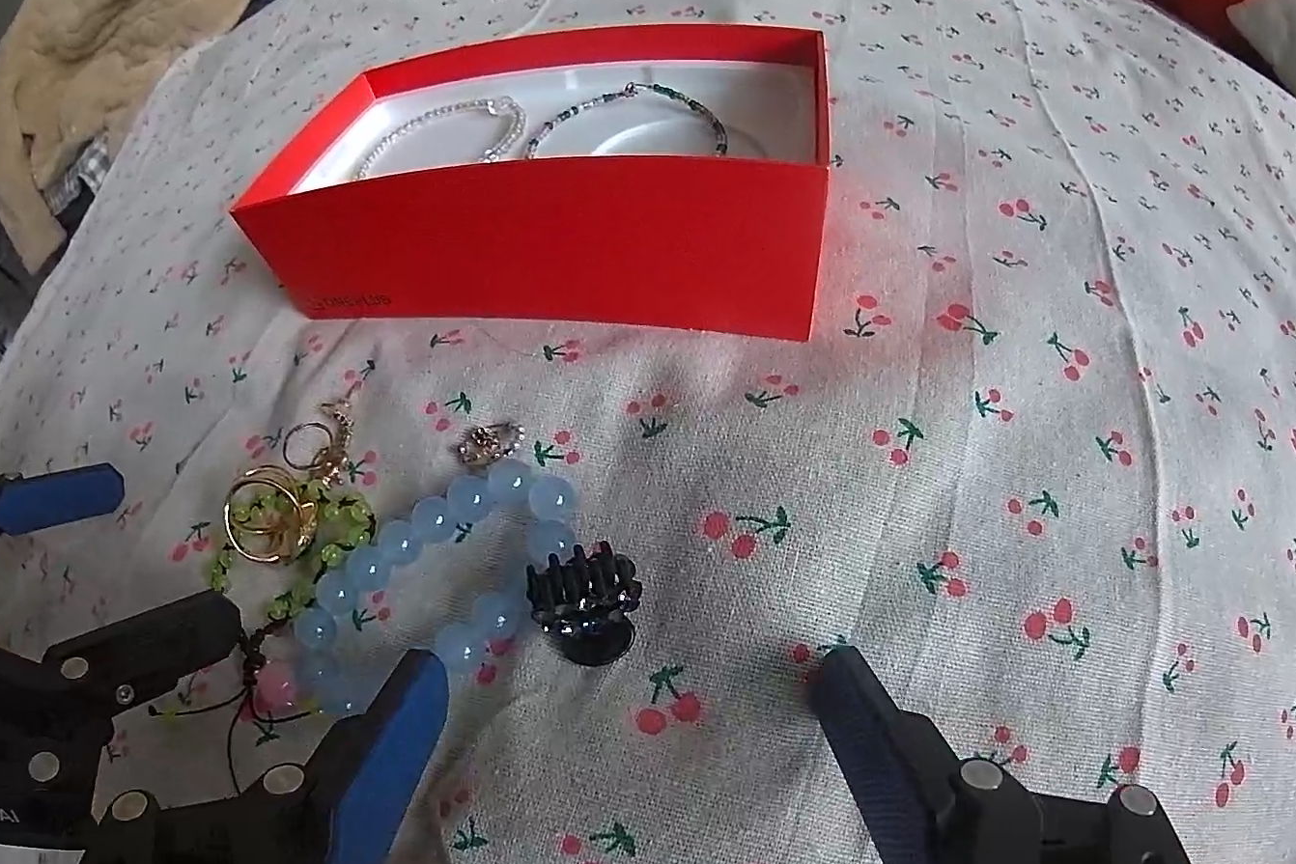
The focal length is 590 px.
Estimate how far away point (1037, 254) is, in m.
0.16
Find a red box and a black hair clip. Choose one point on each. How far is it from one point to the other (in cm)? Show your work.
Red box: at (607, 238), depth ≈ 13.7 cm
Black hair clip: at (581, 600), depth ≈ 12.1 cm
Offset across the image ≈ 8.6 cm
Depth offset = 13.7 - 12.1 = 1.6 cm
Distance = √(offset across the image² + depth offset²) = √(8.6² + 1.6²) = 8.7 cm
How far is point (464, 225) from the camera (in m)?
0.14
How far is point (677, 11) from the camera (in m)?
0.25
